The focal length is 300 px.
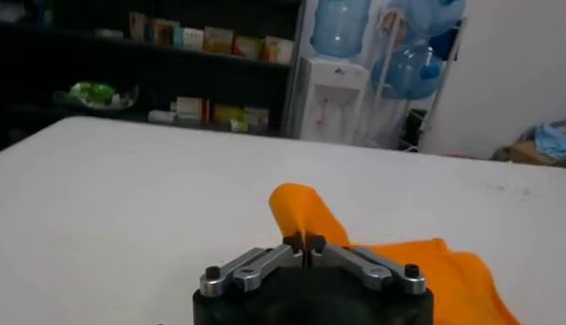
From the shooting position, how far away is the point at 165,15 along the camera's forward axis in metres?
1.619

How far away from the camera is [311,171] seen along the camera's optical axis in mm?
536

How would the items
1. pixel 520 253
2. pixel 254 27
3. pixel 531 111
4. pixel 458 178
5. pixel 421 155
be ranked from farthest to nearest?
pixel 531 111 > pixel 254 27 > pixel 421 155 > pixel 458 178 > pixel 520 253

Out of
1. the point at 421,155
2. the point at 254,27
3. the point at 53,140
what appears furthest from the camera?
the point at 254,27

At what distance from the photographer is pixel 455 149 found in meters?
2.133

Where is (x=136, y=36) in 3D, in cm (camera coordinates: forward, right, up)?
(159.1, -76.3, 65.9)

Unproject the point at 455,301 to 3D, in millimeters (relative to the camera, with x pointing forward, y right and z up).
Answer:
(289, 169, -136)

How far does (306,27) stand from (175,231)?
159.7 centimetres

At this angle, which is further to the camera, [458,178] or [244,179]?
[458,178]

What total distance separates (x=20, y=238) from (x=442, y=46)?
1772 millimetres

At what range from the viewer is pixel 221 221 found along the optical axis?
14.64 inches

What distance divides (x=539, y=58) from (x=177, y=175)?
95.53 inches

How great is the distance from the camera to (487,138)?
6.968ft

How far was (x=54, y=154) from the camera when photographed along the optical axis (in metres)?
0.458

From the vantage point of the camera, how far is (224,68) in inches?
68.02

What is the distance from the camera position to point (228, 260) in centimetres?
31.3

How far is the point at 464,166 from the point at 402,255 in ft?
1.463

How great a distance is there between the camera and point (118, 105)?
1.509m

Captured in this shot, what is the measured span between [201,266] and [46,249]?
0.493 ft

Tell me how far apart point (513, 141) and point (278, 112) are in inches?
67.83

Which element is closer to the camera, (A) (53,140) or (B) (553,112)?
(A) (53,140)

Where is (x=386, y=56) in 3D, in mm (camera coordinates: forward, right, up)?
(1506, 518, 527)
